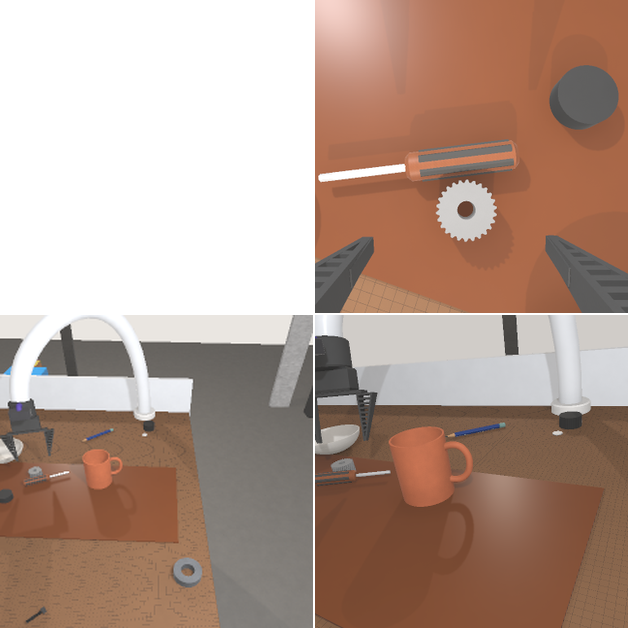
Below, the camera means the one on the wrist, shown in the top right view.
Operator: depth of the screwdriver at (445, 162)
Robot: 19.1 cm
Operator: How far is the cap at (584, 97) from me, looking through this camera?
Robot: 20.5 cm
Operator: Say the depth of the gear at (479, 217).
Robot: 18.4 cm
Operator: Camera-to-spot at (361, 135) range?
Robot: 21.1 cm
